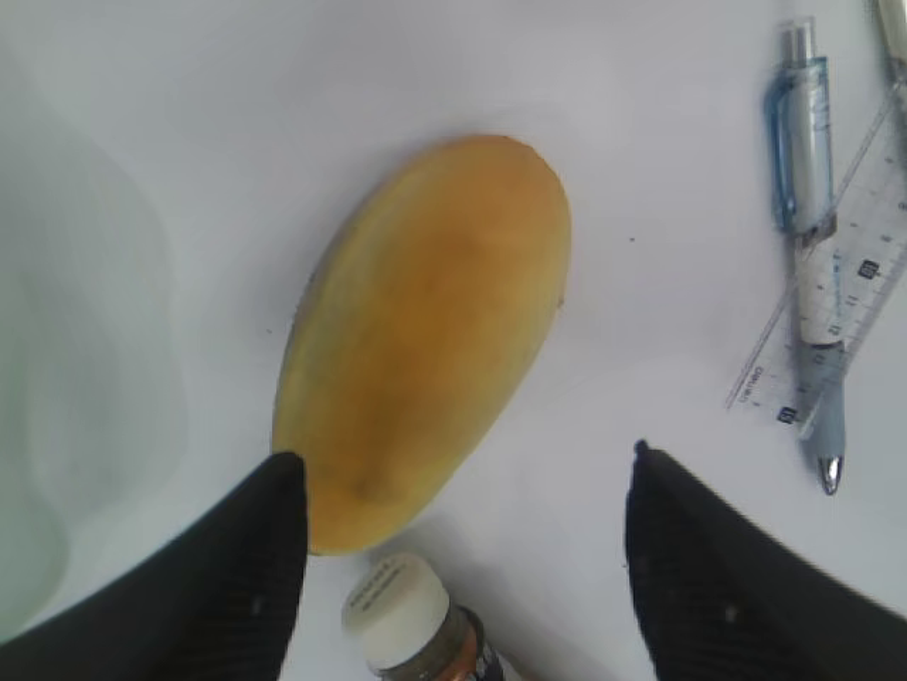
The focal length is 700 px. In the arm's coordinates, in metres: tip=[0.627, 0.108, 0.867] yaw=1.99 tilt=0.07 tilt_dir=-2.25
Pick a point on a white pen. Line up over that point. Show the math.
White pen: at (798, 98)
Spot straight below the gripper: (471, 394)
Gap right in the image: about 0.089 m
Gap up in the image: about 0.067 m
Image right, in the arm's axes = (cos(yaw), sin(yaw)) = (cos(1.99), sin(1.99)) = (-0.407, 0.913)
Image up, in the arm's axes = (-sin(yaw), cos(yaw)) = (-0.913, -0.407)
Move = gap right * image right + gap up * image up = 0.089 * (-0.407, 0.913) + 0.067 * (-0.913, -0.407) = (-0.097, 0.054) m
New position = tip + move = (0.627, 0.108) + (-0.097, 0.054) = (0.530, 0.162) m
Distance to move = sqrt((-0.097)^2 + 0.054^2) = 0.111 m
Lined up already (within 0.02 m)? 0.111 >= 0.02, so no
